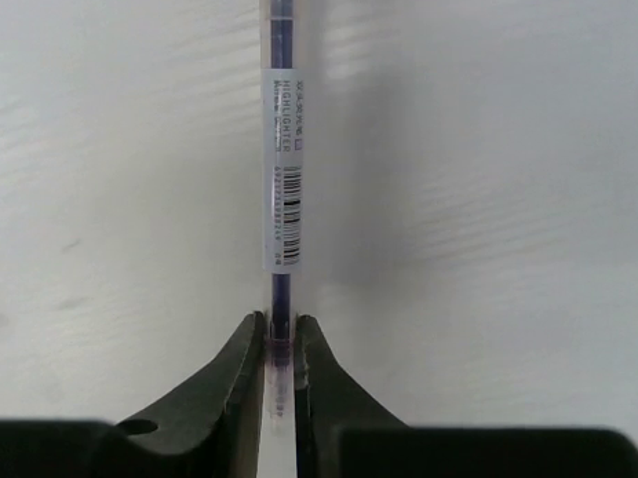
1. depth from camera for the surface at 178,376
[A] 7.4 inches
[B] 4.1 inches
A
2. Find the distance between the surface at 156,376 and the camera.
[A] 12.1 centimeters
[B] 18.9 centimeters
B
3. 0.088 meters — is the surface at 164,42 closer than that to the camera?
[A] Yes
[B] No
B
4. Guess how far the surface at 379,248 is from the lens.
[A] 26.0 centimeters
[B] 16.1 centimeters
B
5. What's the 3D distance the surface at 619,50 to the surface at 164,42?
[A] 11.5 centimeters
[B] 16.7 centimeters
A
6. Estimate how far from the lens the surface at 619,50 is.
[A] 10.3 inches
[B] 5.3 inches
B
